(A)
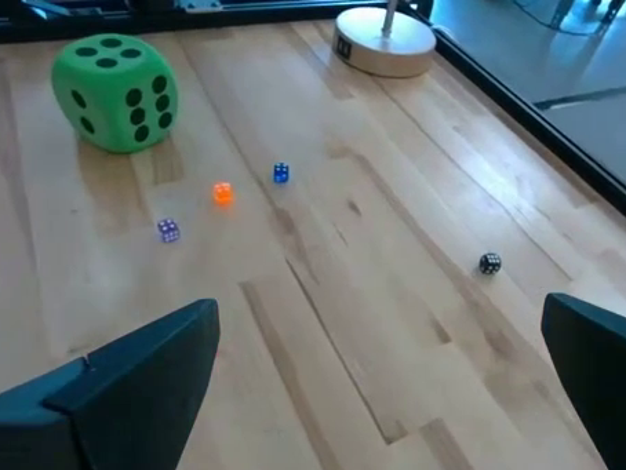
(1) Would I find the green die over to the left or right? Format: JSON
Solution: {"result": "left"}
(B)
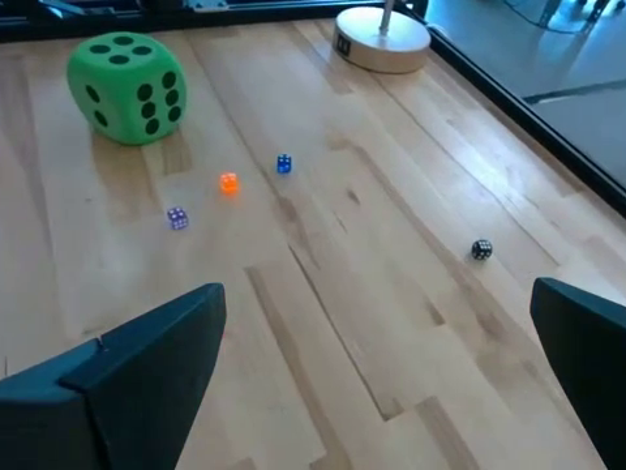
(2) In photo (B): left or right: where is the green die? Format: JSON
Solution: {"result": "left"}
